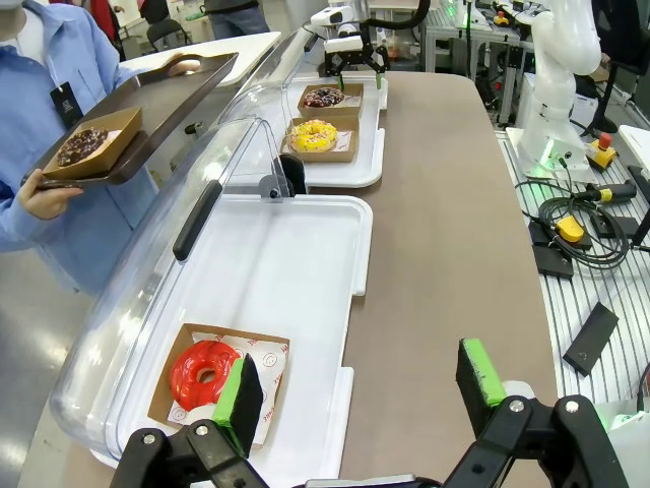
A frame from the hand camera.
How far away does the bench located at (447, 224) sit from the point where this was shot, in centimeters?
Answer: 58.0
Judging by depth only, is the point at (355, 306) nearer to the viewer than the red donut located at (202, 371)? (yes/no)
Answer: no
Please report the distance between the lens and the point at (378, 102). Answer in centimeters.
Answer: 88.2
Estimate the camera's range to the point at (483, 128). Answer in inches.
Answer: 31.7
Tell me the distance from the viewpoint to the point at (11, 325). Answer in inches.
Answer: 57.8
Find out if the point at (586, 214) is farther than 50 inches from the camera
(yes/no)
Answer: no
